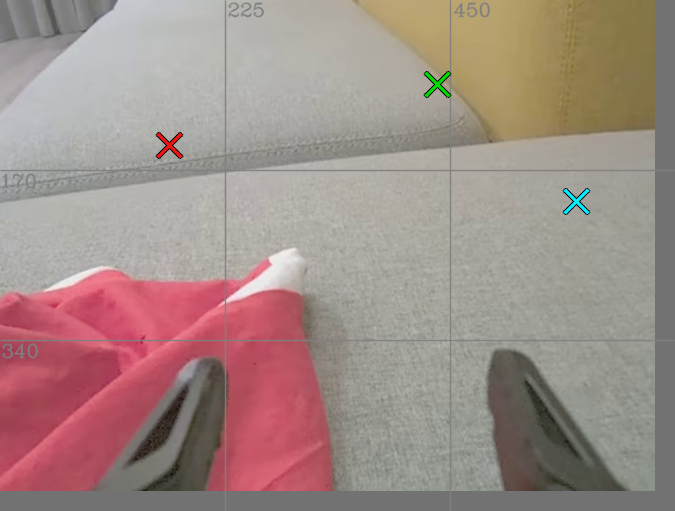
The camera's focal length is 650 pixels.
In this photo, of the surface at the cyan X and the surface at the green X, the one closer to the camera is the surface at the cyan X.
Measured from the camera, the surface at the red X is 25.3 inches away.
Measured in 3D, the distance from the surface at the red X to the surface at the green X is 12.2 inches.
